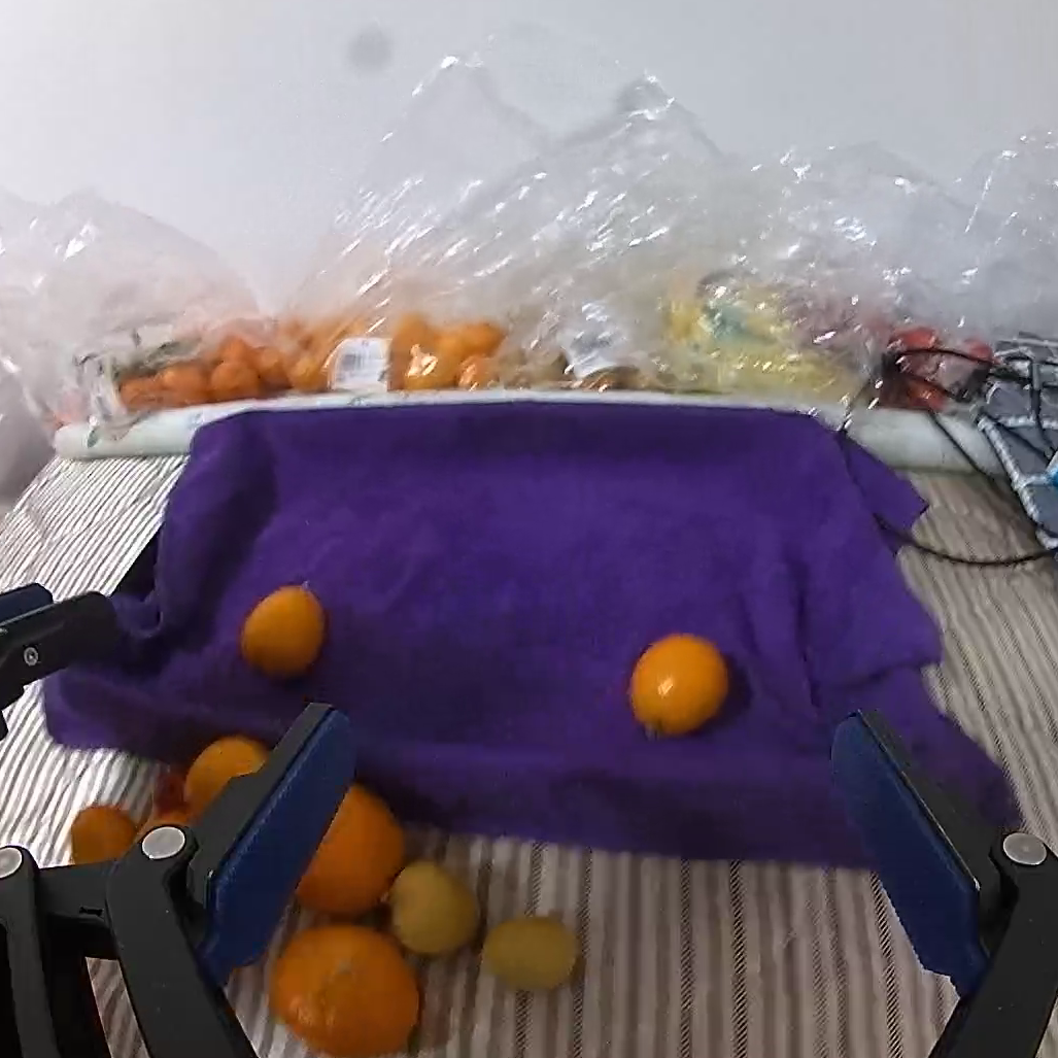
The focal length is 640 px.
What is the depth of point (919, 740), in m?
0.170
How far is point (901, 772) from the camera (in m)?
0.083
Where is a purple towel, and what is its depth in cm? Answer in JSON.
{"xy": [492, 559], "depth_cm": 28.5}
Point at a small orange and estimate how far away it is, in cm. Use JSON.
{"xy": [676, 690], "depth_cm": 20.1}
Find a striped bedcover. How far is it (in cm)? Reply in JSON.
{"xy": [745, 1020], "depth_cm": 14.2}
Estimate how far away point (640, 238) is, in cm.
35.9
